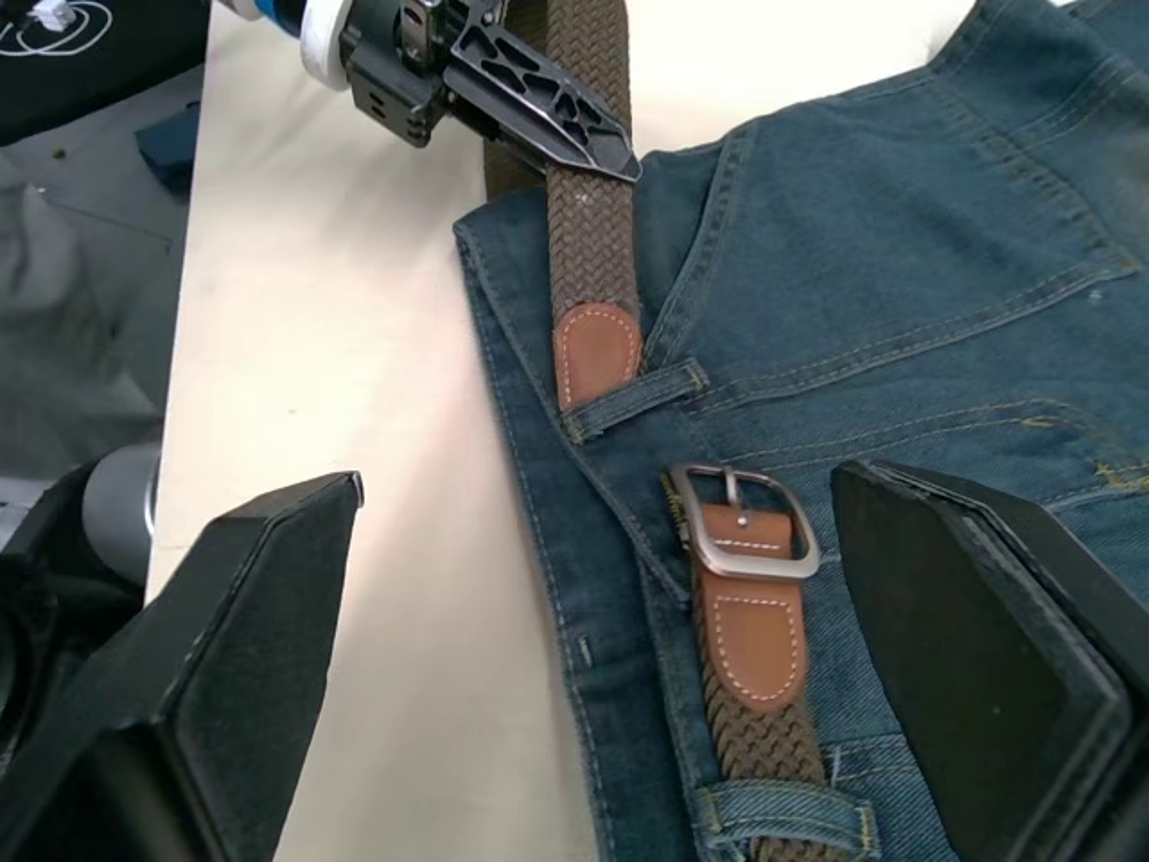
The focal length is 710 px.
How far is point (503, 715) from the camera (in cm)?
20.2
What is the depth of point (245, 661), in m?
0.07
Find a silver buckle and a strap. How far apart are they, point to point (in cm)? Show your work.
Silver buckle: pixel (727, 564), depth ≈ 19.4 cm
Strap: pixel (747, 620), depth ≈ 18.9 cm
Difference across the image ≈ 1.5 cm
Depth difference = 19.4 − 18.9 = 0.5 cm
Distance = √(difference across the image² + depth difference²) = √(1.5² + 0.5²) = 1.6 cm
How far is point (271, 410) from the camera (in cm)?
25.9
